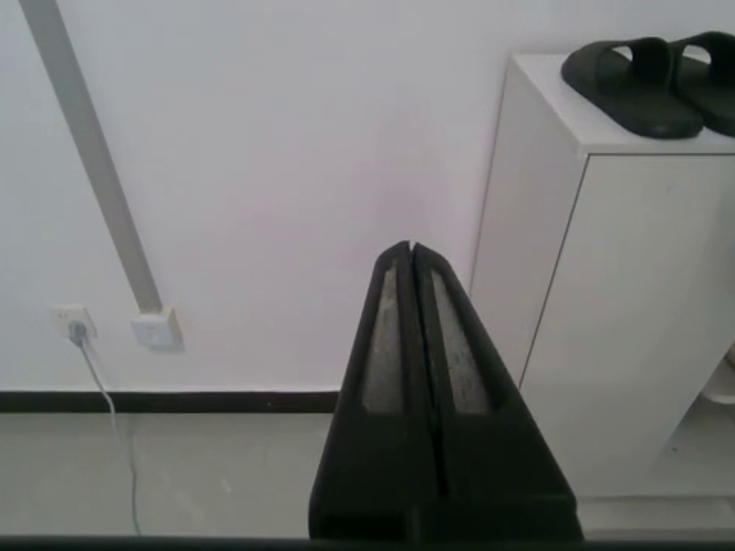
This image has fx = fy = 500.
From this vantage point, how far off is the spot at <585, 88>? Roughly is fine. Write numbers in words. -> forty-one centimetres
From this vantage point, how far off is the spot at <143, 202>? Roughly is fine. Write numbers in words. -> sixty-three centimetres
From this vantage point, how far off is the spot at <311, 360>? Roughly is fine. Write numbers in words. -> eighty-one centimetres
From this vantage point, how far off is the spot at <91, 418>? Roughly is fine. Write numbers in words. -> eighty-six centimetres
From this vantage point, how far off is the spot at <285, 97>? Roughly is fine. Write numbers in words. -> fifty-six centimetres
From this vantage point, how far off is the spot at <464, 97>? Roughly is fine. Write numbers in words. -> fifty-six centimetres
